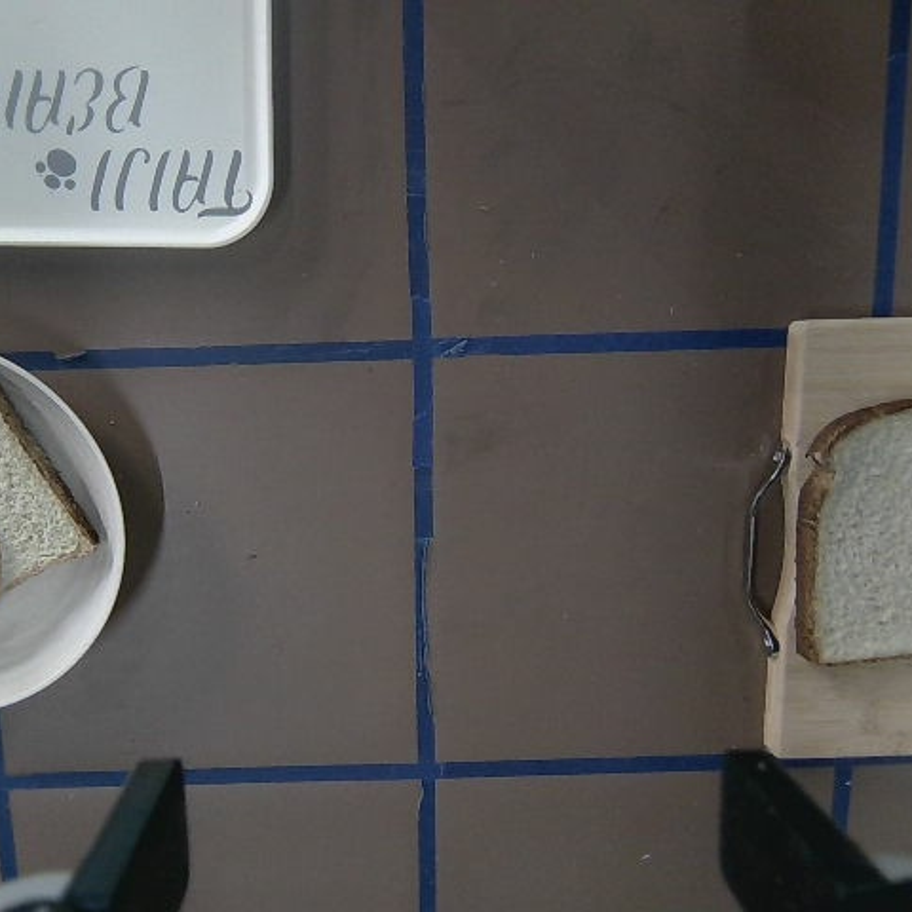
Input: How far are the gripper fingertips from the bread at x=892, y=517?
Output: 38.0 centimeters, roughly.
